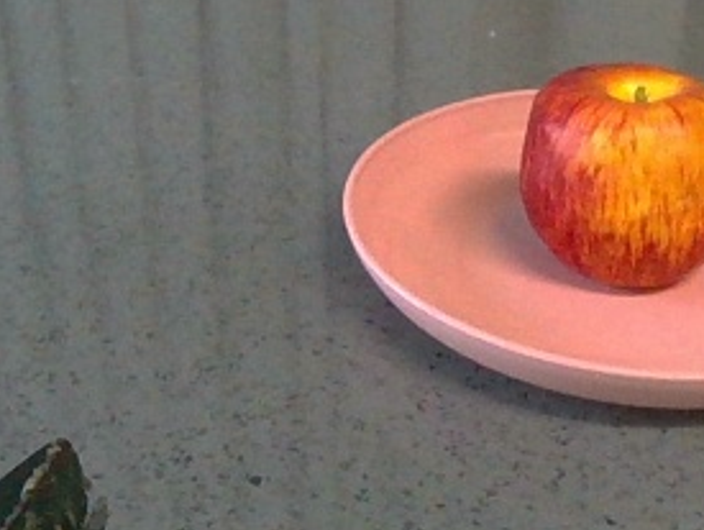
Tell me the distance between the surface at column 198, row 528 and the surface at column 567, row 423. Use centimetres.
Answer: That's roughly 10.4 cm.
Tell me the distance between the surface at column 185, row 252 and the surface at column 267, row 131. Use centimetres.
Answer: That's roughly 11.0 cm.
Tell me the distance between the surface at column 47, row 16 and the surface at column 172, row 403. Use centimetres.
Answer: That's roughly 38.8 cm.
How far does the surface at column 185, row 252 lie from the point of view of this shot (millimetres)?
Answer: Close to 371 mm.
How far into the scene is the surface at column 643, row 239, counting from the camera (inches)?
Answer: Approximately 12.0 in.
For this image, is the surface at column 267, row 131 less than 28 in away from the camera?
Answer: Yes
